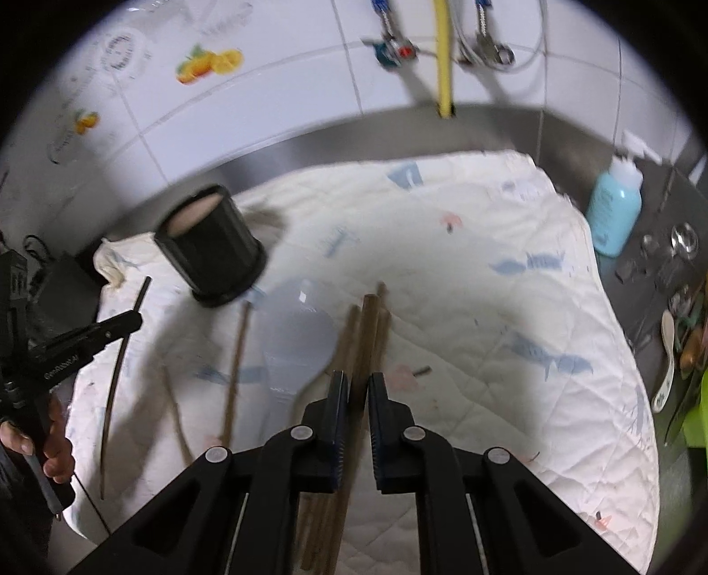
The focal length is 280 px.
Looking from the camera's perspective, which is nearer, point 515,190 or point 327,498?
point 327,498

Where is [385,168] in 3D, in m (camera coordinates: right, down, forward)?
(0.043, -0.168, 0.357)

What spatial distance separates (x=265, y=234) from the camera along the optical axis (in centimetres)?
37.2

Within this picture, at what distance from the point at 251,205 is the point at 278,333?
0.757 feet

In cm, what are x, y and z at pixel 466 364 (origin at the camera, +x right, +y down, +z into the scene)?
(8.9, 5.9, 19.7)

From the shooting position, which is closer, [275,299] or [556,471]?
[556,471]

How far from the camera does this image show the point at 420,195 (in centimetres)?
34.6

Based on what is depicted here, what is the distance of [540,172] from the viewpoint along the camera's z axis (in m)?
0.312

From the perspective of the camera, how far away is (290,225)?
1.223 feet

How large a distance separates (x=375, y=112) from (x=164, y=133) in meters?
0.319

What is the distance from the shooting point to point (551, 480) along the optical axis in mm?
119

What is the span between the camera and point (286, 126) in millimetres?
339

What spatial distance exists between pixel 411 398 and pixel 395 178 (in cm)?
28.6

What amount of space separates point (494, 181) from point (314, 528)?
0.440 metres

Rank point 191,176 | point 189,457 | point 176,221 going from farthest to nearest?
point 191,176
point 176,221
point 189,457

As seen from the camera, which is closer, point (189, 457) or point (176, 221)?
point (189, 457)

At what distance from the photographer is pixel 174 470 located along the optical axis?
0.577ft

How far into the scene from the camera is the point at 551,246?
0.240 m

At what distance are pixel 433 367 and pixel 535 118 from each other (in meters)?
0.432

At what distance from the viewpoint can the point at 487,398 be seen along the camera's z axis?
175 millimetres

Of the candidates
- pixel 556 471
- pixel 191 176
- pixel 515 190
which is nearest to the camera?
pixel 556 471

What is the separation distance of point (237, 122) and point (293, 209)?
0.163 meters

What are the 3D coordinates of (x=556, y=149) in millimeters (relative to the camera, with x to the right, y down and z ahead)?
(325, -231, 314)
